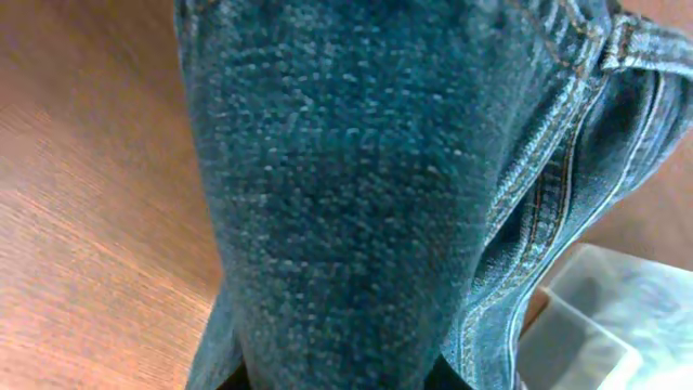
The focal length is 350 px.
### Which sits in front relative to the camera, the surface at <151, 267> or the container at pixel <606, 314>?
The surface at <151, 267>.

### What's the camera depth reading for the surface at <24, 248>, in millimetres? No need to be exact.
212 millimeters.

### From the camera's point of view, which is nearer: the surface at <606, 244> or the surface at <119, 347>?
The surface at <119, 347>.

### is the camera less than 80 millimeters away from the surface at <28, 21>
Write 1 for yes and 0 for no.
0

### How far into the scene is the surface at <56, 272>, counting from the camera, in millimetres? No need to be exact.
221 millimeters.

